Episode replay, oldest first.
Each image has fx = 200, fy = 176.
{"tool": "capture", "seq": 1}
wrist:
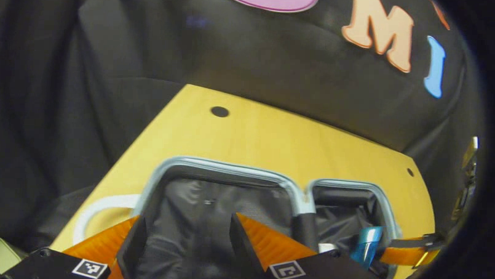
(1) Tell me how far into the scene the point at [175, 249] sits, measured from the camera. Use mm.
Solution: 198 mm.
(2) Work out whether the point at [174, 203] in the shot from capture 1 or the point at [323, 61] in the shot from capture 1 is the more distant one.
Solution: The point at [323, 61] in the shot from capture 1.
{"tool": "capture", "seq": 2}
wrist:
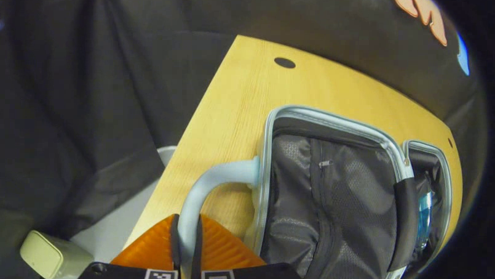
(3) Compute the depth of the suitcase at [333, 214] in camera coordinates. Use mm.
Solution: 207 mm.
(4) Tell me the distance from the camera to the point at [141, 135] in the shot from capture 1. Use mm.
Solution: 372 mm.
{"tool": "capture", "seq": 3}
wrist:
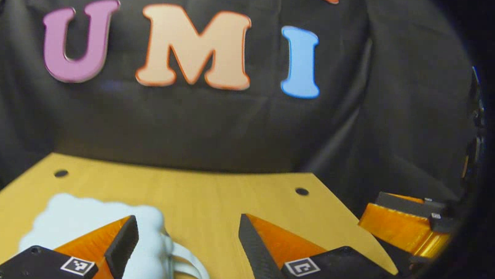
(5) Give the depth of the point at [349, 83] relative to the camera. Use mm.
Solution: 714 mm.
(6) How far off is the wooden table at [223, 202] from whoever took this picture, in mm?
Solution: 517 mm.
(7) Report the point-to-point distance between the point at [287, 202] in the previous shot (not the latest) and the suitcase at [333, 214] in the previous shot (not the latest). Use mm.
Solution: 67 mm.
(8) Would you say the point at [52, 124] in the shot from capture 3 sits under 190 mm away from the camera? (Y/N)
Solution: N.
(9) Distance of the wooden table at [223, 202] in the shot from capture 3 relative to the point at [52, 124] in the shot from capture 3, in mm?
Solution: 668 mm.
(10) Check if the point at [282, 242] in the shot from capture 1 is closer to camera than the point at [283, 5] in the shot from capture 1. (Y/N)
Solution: Y.
